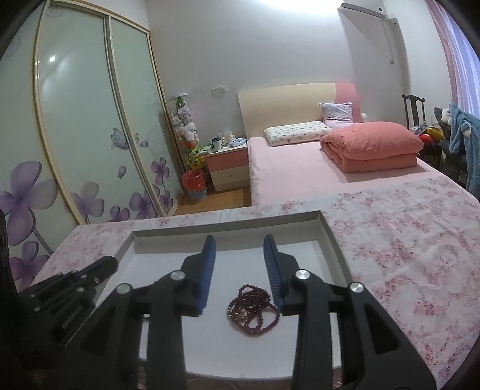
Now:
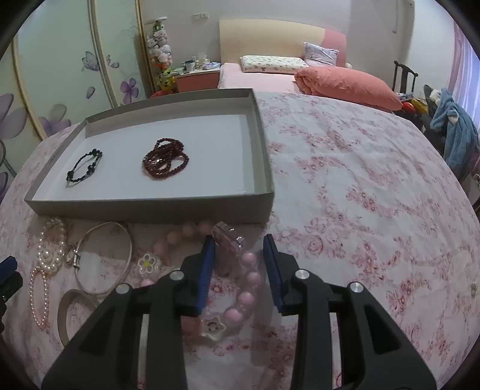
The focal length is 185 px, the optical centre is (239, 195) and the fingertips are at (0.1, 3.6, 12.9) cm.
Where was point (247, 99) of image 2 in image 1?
[315, 221]
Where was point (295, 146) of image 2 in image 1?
[370, 273]
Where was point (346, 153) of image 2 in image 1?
[410, 264]
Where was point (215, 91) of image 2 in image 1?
[281, 216]
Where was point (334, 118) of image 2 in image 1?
[392, 218]
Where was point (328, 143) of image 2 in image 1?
[394, 258]
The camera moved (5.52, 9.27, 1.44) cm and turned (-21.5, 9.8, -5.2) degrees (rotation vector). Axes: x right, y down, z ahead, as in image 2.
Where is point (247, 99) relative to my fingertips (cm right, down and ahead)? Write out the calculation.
In image 1: (315, 221)
Lens distortion: too large to triangulate
Depth ≈ 25.0 cm
Right of the camera ≈ 1.2 cm
Down from the camera ≈ -14.4 cm
Offset = (right, down, depth) - fingertips = (1.2, -14.4, 25.0) - (0.1, 3.6, 12.9) = (1.1, -18.0, 12.1) cm
Would the fingertips close on that exact spot? no
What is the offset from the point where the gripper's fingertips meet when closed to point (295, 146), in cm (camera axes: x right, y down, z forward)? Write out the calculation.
In image 1: (370, 273)
Lens distortion: too large to triangulate
Depth ≈ 20.3 cm
Right of the camera ≈ 6.5 cm
Down from the camera ≈ -5.8 cm
Offset = (right, down, depth) - fingertips = (6.5, -5.8, 20.3) - (0.1, 3.6, 12.9) = (6.4, -9.4, 7.4) cm
Would the fingertips close on that exact spot? no
